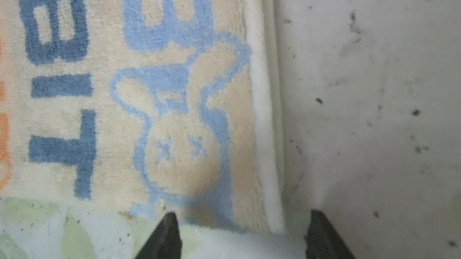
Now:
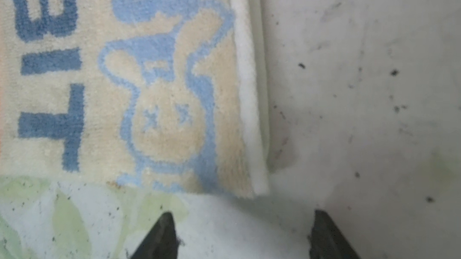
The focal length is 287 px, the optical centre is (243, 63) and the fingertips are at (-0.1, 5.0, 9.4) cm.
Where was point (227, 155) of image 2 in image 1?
[243, 192]
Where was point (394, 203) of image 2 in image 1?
[415, 245]
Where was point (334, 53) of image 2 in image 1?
[352, 90]
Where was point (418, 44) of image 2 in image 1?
[441, 84]
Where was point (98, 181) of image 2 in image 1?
[110, 210]
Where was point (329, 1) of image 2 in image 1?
[348, 37]
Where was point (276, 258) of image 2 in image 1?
out of view
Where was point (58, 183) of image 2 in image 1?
[68, 207]
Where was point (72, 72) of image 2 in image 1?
[83, 98]
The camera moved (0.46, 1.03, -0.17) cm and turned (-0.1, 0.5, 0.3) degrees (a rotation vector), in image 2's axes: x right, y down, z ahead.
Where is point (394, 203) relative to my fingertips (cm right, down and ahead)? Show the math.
In image 1: (415, 245)
Lens distortion: small
Without the rotation = (415, 245) rotated by (0.1, -0.5, -0.3) degrees = (412, 242)
Disparity in y = 242 - 203 = 39 px
Pixels from centre = 242 - 63 = 179 px
Depth = (focal length * move down - pixels from centre * move ahead) / disparity = (287 * 1.03 - 179 * (-0.17)) / 39 = (295.61 - (-30.43)) / 39 = 326.04 / 39 = 8.4 cm
Right of the camera: about 4.4 cm
Down from the camera: about 3.8 cm
Offset = (right, down, depth) - fingertips = (4.4, 3.8, 8.4) - (-0.1, 5.0, 9.4) = (4.5, -1.2, -1.0) cm
Between the fingers? maybe
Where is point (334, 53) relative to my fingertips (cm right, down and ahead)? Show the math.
In image 1: (352, 90)
Lens distortion: small, but non-square pixels can throw off triangulation
Depth: about 9.2 cm
Right of the camera = (x - centre x) * depth / focal length = (334 - 243) * 9.2 / 287 = 2.9 cm
Down from the camera = (y - centre y) * depth / focal length = (53 - 63) * 9.2 / 287 = -0.3 cm
Offset = (right, down, depth) - fingertips = (2.9, -0.3, 9.2) - (-0.1, 5.0, 9.4) = (3.0, -5.3, -0.2) cm
Between the fingers? no
